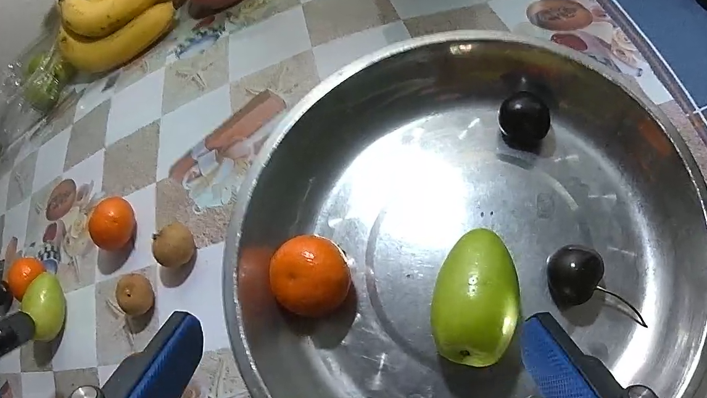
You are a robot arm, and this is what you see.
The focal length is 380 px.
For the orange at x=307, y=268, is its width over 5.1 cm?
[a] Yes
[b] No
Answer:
b
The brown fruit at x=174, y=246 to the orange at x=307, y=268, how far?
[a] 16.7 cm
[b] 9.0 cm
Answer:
b
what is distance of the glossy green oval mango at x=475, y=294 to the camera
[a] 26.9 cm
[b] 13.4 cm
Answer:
b
